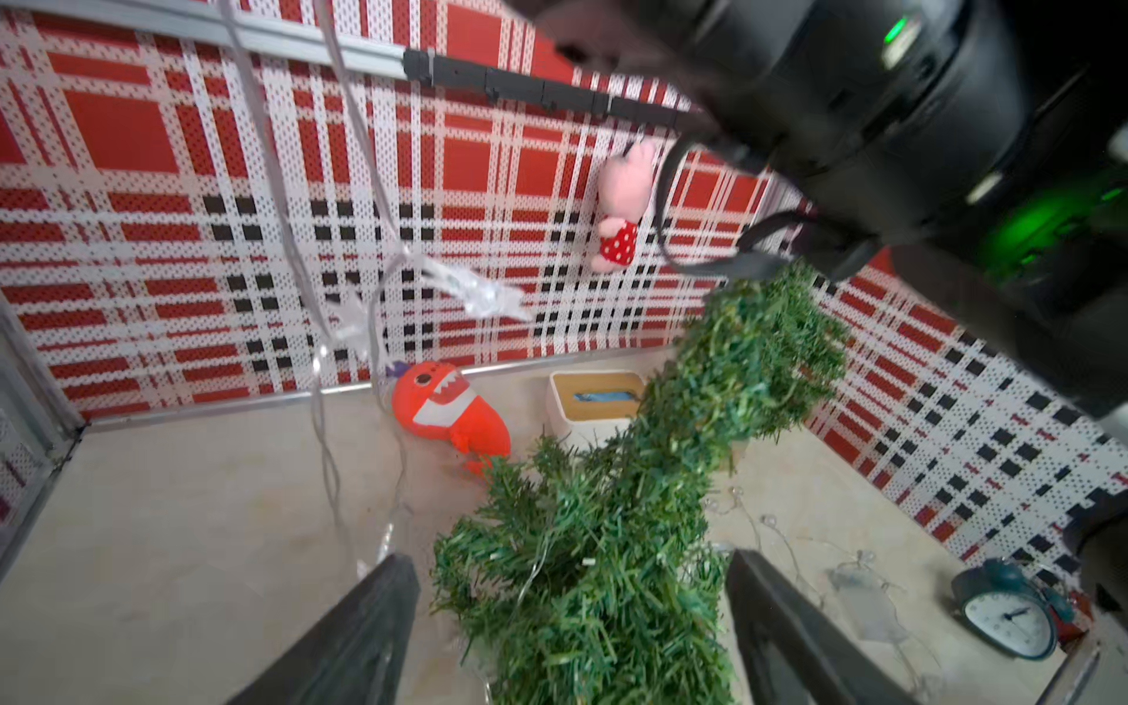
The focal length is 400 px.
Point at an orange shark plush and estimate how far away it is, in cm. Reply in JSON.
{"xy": [440, 409], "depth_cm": 55.3}
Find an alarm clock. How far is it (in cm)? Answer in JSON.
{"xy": [1004, 608], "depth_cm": 49.7}
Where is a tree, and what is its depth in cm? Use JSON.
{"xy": [577, 576], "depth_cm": 21.6}
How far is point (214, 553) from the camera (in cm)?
43.0
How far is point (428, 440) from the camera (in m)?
0.606
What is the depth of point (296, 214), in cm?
53.0
